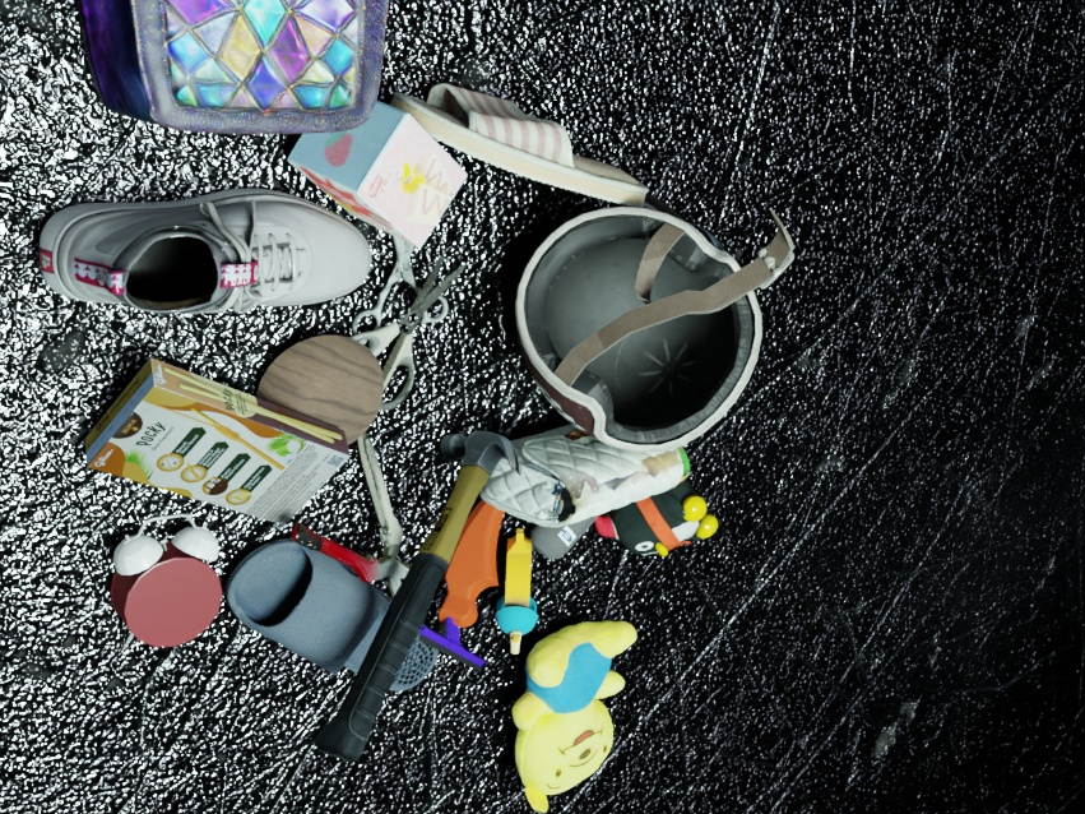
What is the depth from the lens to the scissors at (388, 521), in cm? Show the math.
Edge pixels: (370, 439), (292, 539)
Actual span across the view ≈ 11.9 cm
Span in pixels = √((370 - 292)² + (539 - 439)²) = 127 px
Focal length ≈ 1170 px
Depth = focal length · actual span / span in pixels = 1170 · 11.9 / 127 = 109.6 cm
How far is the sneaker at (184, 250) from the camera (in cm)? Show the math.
Edge pixels: (39, 269), (366, 238)
Actual span across the view ≈ 25.5 cm
Span in pixels = √((366 - 39)² + (269 - 238)²) = 328 px
Depth = focal length · actual span / span in pixels = 1170 · 25.5 / 328 = 91.0 cm
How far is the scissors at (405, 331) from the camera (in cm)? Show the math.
Edge pixels: (458, 265), (394, 408)
Actual span across the view ≈ 14.5 cm
Span in pixels = √((458 - 394)² + (408 - 265)²) = 157 px
Depth = focal length · actual span / span in pixels = 1170 · 14.5 / 157 = 108.1 cm
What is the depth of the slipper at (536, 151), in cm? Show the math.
Edge pixels: (396, 94), (644, 203)
Actual span across the view ≈ 24.2 cm
Span in pixels = √((644 - 396)² + (203 - 94)²) = 271 px
Depth = focal length · actual span / span in pixels = 1170 · 24.2 / 271 = 104.5 cm
